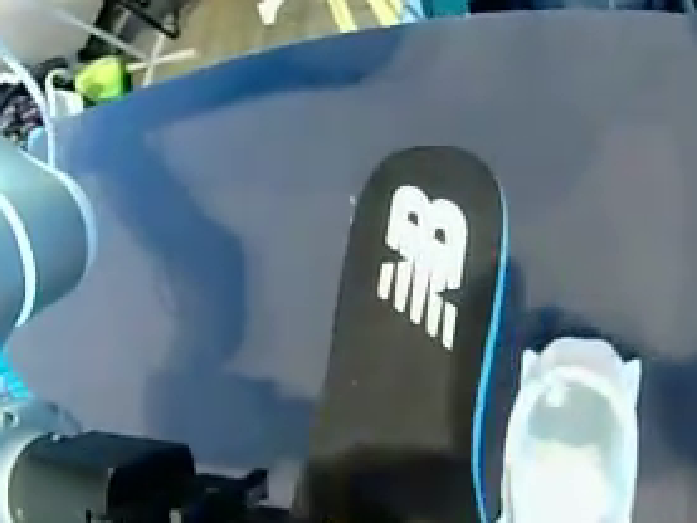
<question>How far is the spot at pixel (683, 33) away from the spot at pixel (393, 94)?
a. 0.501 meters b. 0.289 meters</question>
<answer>b</answer>
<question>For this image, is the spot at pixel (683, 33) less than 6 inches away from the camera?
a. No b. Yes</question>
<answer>a</answer>
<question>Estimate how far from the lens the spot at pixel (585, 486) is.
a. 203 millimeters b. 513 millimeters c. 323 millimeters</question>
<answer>c</answer>
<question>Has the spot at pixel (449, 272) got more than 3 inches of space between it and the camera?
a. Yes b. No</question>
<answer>a</answer>
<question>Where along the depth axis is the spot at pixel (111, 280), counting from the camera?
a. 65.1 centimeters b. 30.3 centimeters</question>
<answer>a</answer>
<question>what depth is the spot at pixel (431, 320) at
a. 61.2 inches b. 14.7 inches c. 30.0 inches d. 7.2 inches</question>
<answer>d</answer>
